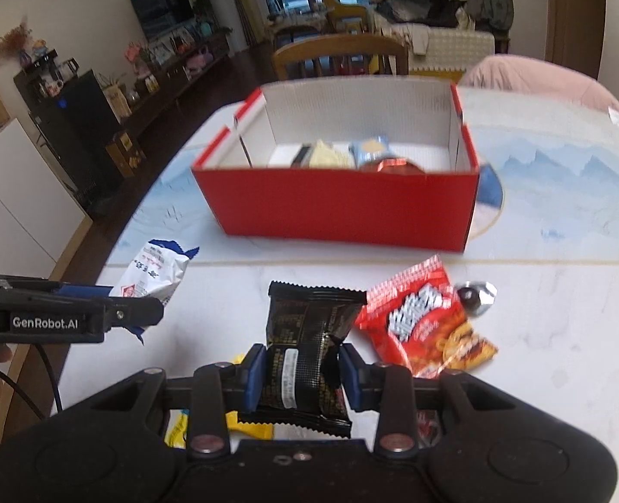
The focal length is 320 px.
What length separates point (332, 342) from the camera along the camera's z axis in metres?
0.133

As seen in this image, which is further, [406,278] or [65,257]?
[65,257]

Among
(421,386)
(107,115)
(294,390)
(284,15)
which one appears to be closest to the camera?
(421,386)

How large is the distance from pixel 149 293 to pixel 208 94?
3.299 meters

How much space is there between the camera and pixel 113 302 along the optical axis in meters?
0.155

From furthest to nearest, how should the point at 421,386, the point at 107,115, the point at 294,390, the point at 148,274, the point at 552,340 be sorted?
the point at 107,115, the point at 552,340, the point at 148,274, the point at 294,390, the point at 421,386

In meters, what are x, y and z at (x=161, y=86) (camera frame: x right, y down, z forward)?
(-1.382, -1.585, 2.532)

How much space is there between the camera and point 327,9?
308.9 cm

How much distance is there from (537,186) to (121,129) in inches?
101.35

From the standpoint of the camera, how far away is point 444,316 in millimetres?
244

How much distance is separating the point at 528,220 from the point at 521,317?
13.6 cm

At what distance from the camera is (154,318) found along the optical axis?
0.605ft

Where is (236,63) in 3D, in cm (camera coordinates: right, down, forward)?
(-91.7, -242.8, 355.9)

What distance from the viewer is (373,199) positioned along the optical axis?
0.281m

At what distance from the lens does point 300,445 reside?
0.179 ft

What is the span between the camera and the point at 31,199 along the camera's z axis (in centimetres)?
135.5

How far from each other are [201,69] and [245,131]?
3568 mm

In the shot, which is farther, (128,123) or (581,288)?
(128,123)

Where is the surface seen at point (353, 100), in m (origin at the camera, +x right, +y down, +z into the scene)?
(0.062, -0.212, 0.417)

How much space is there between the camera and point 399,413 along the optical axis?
0.066m

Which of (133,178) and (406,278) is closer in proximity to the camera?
(406,278)

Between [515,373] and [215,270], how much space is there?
0.327 m

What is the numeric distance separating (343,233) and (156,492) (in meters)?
0.307
